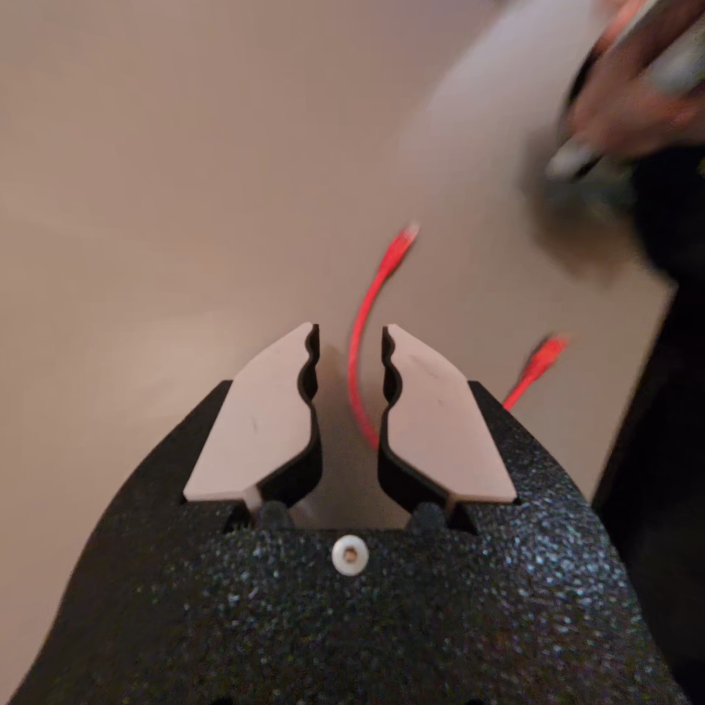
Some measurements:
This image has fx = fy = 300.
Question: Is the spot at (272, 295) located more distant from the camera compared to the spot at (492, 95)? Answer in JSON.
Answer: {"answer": false}

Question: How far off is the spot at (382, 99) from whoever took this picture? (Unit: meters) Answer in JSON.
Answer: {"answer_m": 0.218}

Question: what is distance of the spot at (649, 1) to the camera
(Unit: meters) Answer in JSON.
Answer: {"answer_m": 0.118}

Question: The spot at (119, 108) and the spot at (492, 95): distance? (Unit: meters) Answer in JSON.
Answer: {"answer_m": 0.269}

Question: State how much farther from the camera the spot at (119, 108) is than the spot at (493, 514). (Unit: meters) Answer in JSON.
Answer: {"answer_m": 0.120}

